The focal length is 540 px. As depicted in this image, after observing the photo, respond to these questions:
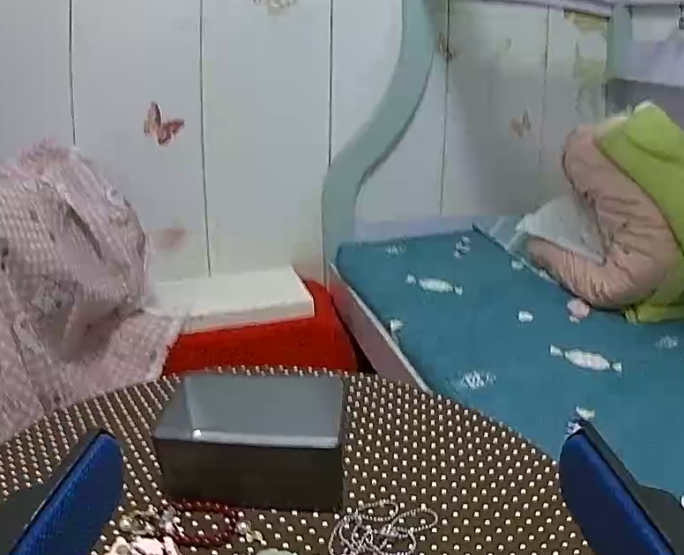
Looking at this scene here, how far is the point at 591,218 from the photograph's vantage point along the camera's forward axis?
4.633 ft

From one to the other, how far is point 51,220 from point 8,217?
0.184m

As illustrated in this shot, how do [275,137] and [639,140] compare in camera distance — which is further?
[275,137]

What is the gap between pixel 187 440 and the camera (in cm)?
37.2

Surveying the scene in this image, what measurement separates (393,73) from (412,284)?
0.681 m

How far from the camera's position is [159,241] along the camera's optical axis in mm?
1636

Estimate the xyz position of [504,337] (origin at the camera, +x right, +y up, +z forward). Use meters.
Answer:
(0.376, -0.139, 1.219)

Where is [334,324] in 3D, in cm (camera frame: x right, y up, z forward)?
(-2.1, -13.1, 151.6)

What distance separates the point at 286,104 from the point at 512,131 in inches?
31.86

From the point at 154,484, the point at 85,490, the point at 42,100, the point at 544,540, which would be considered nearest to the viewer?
the point at 85,490

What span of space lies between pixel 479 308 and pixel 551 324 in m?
0.192

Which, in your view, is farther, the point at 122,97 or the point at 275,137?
the point at 275,137

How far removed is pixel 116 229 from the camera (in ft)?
4.228

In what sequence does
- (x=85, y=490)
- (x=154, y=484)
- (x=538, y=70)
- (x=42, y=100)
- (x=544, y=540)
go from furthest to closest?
(x=538, y=70) → (x=42, y=100) → (x=154, y=484) → (x=544, y=540) → (x=85, y=490)

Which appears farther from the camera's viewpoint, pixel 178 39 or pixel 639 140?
pixel 178 39

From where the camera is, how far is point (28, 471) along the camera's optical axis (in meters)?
0.412

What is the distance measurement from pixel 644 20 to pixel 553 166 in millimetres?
705

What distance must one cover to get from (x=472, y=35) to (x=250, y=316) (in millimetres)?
1162

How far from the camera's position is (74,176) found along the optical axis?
124.9 cm

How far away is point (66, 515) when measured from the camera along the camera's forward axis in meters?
0.081

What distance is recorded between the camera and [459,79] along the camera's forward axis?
67.29 inches

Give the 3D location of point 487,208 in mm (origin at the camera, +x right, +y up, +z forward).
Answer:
(524, 249, 1904)

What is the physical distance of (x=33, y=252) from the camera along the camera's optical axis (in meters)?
0.945
